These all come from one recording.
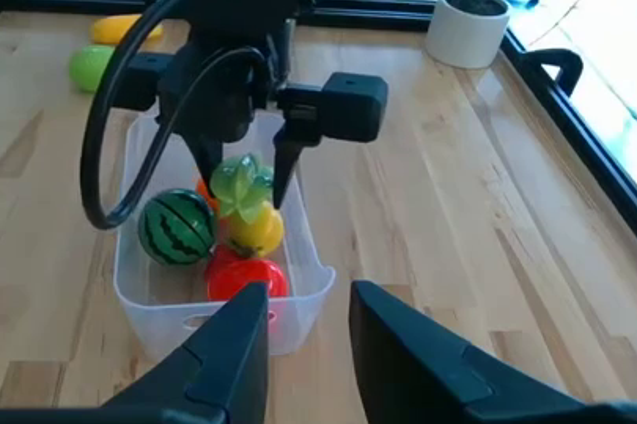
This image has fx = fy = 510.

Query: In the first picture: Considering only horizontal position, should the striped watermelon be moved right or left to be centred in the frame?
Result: Right.
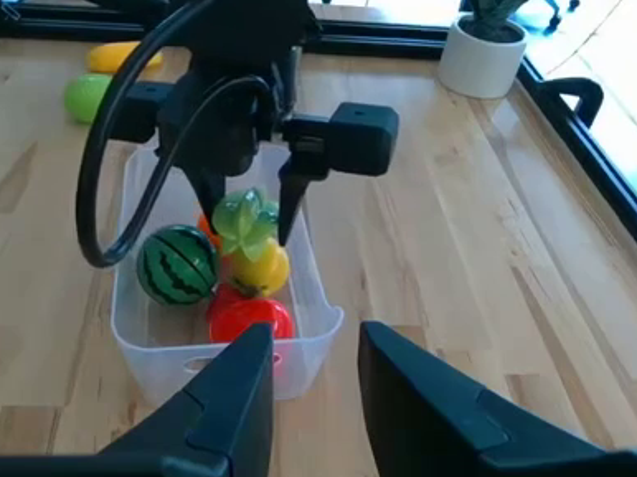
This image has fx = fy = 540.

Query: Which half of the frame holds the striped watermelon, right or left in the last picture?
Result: Left.
